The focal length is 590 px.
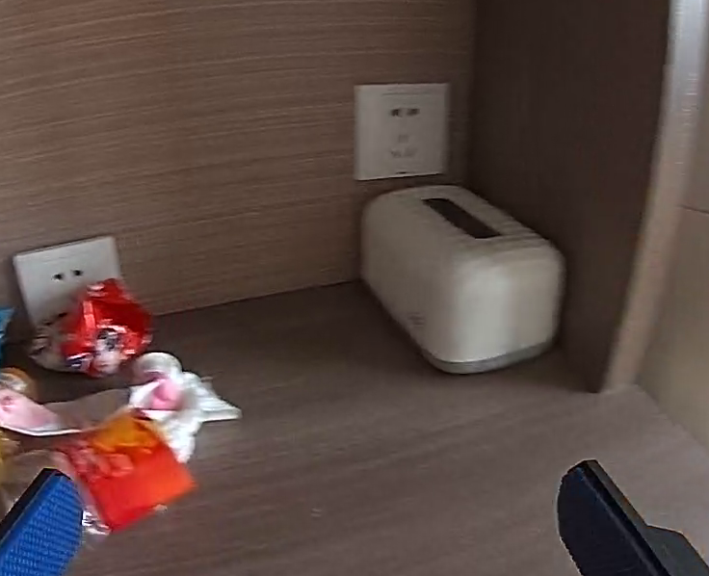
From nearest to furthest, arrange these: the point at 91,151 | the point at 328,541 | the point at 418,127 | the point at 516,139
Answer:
the point at 328,541
the point at 91,151
the point at 516,139
the point at 418,127

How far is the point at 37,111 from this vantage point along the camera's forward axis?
1.279 ft

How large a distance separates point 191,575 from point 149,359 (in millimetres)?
157

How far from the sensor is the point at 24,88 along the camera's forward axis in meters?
0.378

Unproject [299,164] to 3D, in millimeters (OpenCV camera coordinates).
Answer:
(-46, -104, 490)

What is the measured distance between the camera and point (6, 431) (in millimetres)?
313

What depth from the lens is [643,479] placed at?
13.20 inches

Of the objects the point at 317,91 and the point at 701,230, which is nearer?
the point at 317,91

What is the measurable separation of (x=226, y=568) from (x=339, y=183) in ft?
1.102

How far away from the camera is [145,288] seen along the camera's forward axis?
1.606ft

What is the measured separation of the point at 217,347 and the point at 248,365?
0.037 metres

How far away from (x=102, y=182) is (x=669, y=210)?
16.43 inches

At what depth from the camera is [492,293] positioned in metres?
0.400

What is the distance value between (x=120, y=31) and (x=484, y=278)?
12.61 inches

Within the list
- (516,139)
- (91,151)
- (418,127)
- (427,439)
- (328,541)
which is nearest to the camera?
(328,541)

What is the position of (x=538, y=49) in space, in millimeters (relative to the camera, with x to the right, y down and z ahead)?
(143, -183, 414)

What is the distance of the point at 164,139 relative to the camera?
43.9 cm

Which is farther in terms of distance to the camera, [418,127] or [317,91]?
[418,127]

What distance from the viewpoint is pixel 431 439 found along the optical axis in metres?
0.374

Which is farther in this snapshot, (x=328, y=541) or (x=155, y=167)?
(x=155, y=167)

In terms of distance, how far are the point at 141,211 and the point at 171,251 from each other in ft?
0.149

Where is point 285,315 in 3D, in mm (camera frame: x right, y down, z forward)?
(-59, 24, 507)

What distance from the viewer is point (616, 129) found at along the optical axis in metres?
0.357
